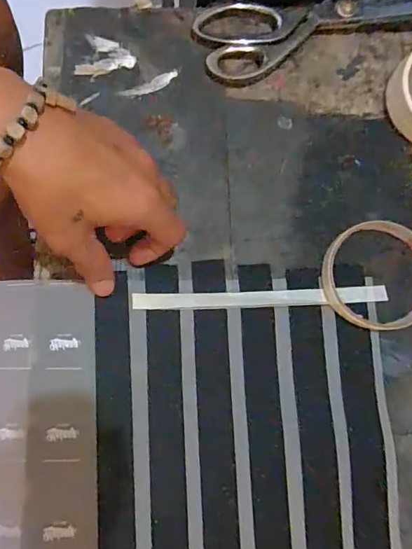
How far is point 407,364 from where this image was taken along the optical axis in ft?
1.172

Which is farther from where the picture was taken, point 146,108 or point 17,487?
point 146,108

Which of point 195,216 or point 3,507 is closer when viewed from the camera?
point 3,507

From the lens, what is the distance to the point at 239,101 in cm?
37.6

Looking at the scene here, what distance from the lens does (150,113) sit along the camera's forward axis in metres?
0.357

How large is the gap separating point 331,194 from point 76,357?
9.47 inches

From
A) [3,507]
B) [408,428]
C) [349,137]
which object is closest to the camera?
[3,507]

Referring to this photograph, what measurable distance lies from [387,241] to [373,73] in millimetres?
147

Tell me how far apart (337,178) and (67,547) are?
0.340 meters

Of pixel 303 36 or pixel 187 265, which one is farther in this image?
pixel 303 36

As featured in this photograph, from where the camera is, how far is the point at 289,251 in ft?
1.177

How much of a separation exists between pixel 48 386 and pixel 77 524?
3.62 inches

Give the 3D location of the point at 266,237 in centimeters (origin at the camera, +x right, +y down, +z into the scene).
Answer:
(4.5, -3.0, 36.0)

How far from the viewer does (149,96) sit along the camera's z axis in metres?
0.359

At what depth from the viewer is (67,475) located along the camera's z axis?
292 mm

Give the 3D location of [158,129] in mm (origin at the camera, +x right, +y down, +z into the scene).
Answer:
(-42, -119, 355)

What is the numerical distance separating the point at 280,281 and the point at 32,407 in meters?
0.206

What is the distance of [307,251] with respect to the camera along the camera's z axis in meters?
0.360

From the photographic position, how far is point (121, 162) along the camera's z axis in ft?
0.827

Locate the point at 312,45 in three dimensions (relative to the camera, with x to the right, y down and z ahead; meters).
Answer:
(0.087, -0.196, 0.389)

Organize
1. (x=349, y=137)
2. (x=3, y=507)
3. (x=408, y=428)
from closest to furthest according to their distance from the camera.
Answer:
1. (x=3, y=507)
2. (x=408, y=428)
3. (x=349, y=137)

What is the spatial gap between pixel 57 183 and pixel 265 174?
195 millimetres

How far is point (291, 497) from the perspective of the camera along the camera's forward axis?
1.175 feet
